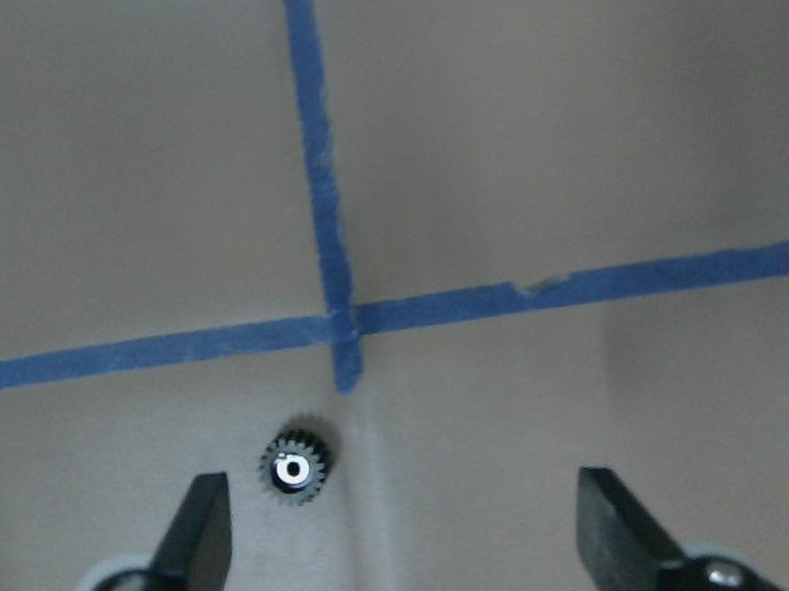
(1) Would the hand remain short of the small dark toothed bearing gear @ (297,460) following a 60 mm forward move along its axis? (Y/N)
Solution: N
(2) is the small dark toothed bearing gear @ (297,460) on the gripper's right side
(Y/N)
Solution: N
